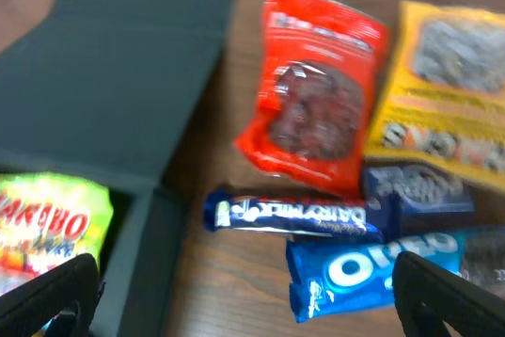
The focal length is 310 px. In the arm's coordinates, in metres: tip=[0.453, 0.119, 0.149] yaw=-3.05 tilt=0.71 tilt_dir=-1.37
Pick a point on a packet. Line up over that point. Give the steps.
Packet: pixel (301, 140)
Where the gripper would land: (261, 263)
Gap right in the picture ≈ 0.034 m
Gap up in the picture ≈ 0.092 m
Picture right, in the arm's axes = (cos(yaw), sin(yaw)) = (cos(-3.05), sin(-3.05)) = (-0.996, -0.091)
Picture up, in the arm's axes = (-sin(yaw), cos(yaw)) = (0.091, -0.996)
Move = gap right × picture right + gap up × picture up = 0.034 × (-0.996, -0.091) + 0.092 × (0.091, -0.996) = (-0.025, -0.095) m
Target = tip + move = (0.453, 0.119) + (-0.025, -0.095) = (0.428, 0.024) m
Distance to move = √((-0.025)² + (-0.095)²) = 0.098 m
Lined up already (within 0.02 m)? 0.098 ≥ 0.02, so no
